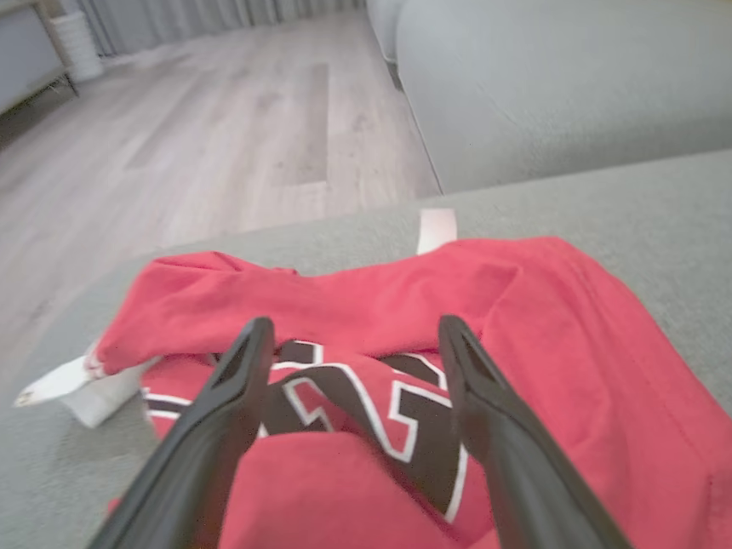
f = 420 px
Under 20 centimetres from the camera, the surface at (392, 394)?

Yes

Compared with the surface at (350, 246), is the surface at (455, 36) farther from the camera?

Yes

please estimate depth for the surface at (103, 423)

21.2 centimetres

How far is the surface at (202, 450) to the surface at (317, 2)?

363.6 centimetres

